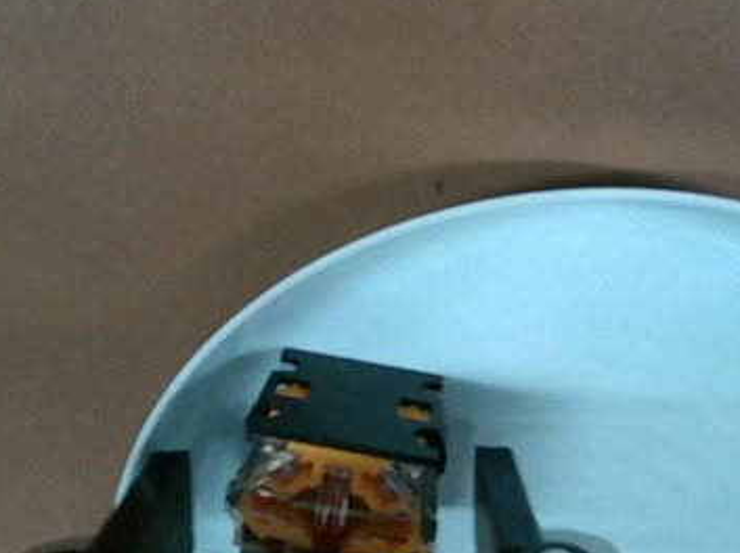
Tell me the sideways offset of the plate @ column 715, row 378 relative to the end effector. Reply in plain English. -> Best guess: 7 cm right.
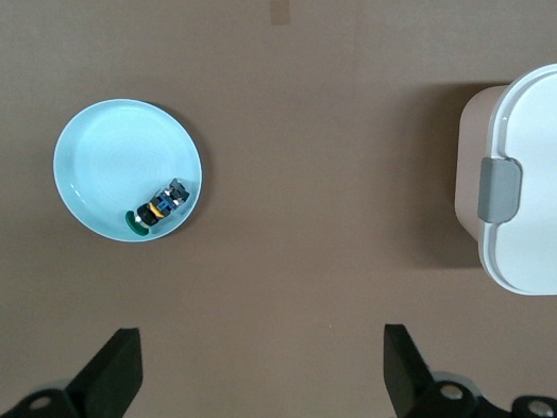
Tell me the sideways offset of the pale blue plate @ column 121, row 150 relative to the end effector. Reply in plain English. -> Best guess: 21 cm left.
